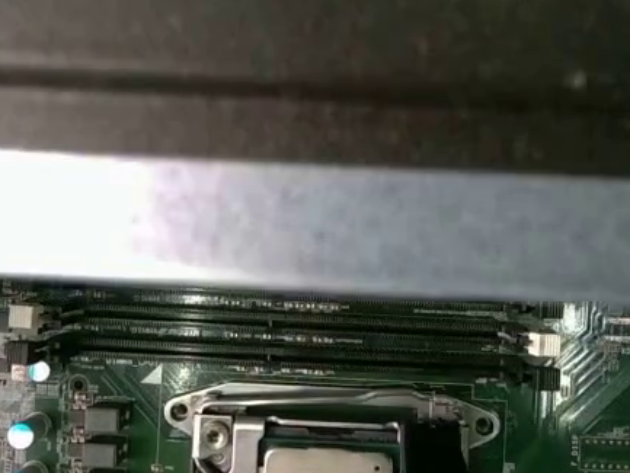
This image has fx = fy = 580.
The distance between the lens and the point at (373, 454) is 17 cm.
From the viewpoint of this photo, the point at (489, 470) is 18 cm away.
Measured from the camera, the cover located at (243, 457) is 17 cm away.
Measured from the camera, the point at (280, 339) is 18 cm away.
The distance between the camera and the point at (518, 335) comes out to 17 cm.
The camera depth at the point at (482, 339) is 17 cm.
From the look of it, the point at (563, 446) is 17 cm from the camera.
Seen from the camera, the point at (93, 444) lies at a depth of 18 cm.
